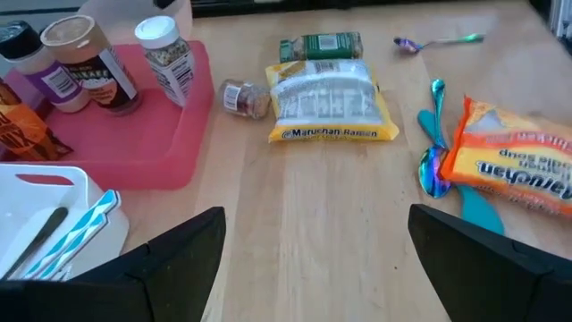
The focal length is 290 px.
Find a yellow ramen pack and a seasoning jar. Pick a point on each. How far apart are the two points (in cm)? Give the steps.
Yellow ramen pack: at (328, 103), depth ≈ 32.0 cm
Seasoning jar: at (72, 37), depth ≈ 31.1 cm
Offset in the image plane ≈ 28.8 cm
Depth offset = 32.0 − 31.1 = 0.9 cm
Straight-line distance = √(offset in the image plane² + depth offset²) = √(28.8² + 0.9²) = 28.8 cm
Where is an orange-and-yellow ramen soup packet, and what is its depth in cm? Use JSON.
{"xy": [509, 157], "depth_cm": 26.8}
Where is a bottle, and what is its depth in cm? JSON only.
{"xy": [24, 52], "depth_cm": 33.2}
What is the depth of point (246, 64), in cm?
43.4
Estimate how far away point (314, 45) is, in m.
0.375
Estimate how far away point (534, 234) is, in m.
0.261
